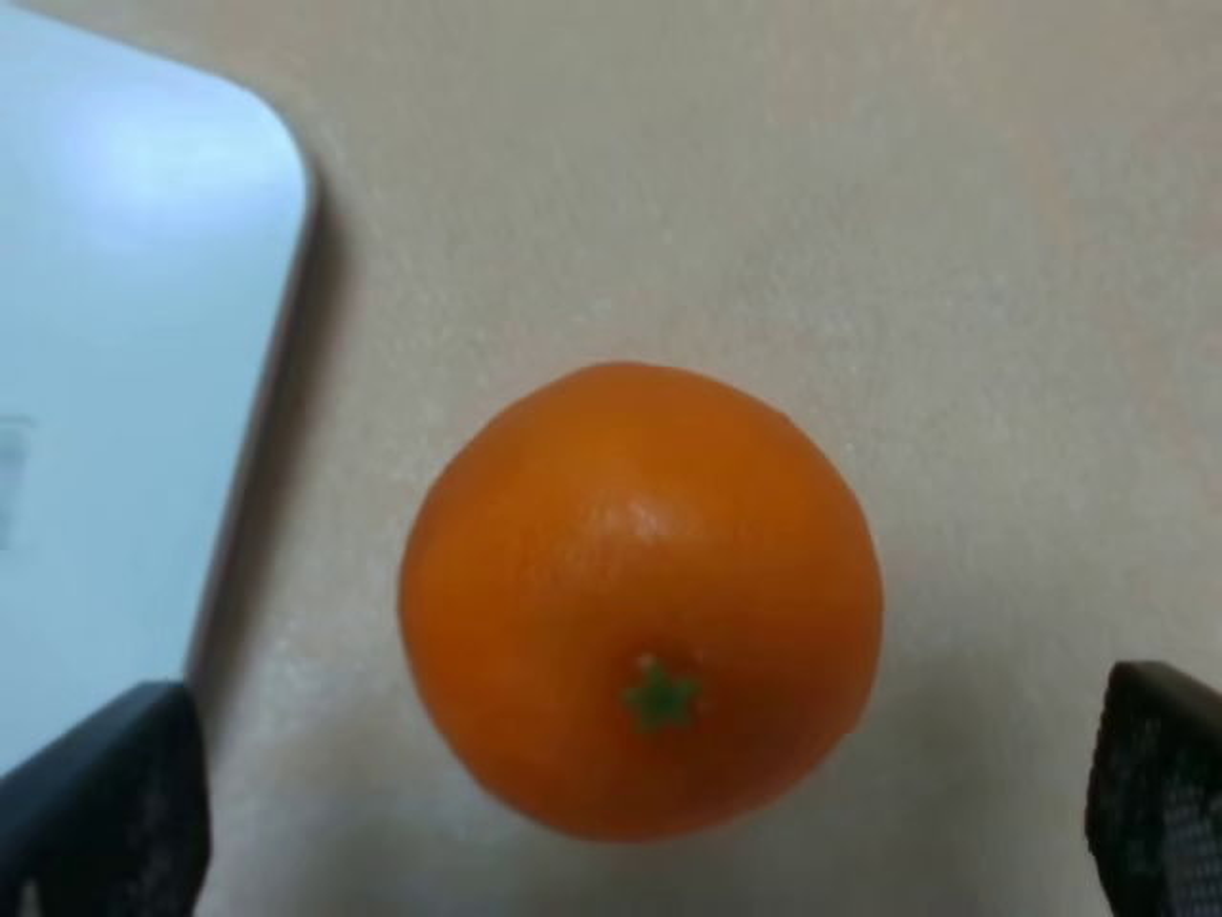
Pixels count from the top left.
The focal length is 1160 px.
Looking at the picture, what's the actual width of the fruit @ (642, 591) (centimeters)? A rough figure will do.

7cm

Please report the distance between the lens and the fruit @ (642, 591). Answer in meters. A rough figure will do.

0.14m

